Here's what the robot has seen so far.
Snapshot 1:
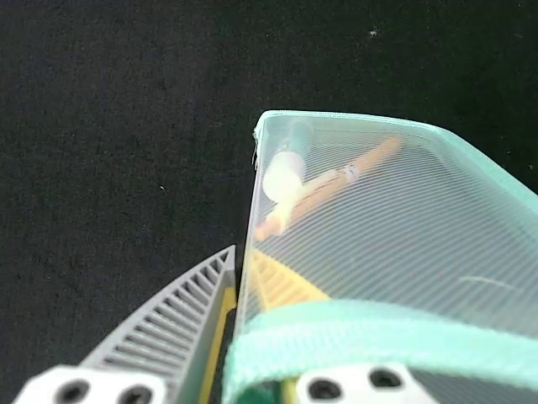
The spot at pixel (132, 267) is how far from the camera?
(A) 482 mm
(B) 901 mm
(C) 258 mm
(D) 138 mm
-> C
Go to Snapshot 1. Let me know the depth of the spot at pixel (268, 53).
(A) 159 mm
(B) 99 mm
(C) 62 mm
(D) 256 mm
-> D
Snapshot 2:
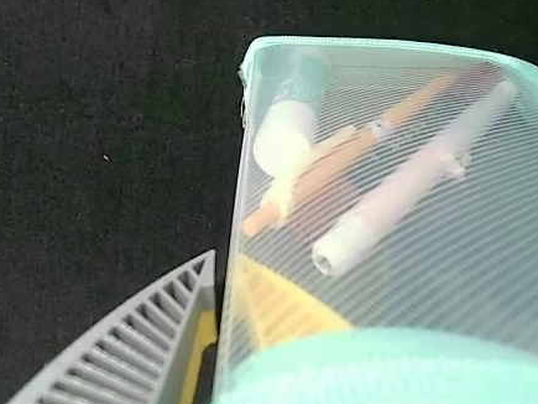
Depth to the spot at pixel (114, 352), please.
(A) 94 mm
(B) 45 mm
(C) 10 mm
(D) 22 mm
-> A
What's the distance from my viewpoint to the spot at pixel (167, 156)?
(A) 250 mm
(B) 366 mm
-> A
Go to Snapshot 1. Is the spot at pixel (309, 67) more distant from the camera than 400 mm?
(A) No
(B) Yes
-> A
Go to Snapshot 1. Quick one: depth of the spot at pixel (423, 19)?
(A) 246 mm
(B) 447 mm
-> A
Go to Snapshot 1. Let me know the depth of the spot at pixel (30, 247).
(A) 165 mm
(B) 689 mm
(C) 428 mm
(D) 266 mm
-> D
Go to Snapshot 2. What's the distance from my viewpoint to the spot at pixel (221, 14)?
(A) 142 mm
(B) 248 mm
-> B
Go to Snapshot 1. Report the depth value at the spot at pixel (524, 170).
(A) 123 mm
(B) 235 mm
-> B
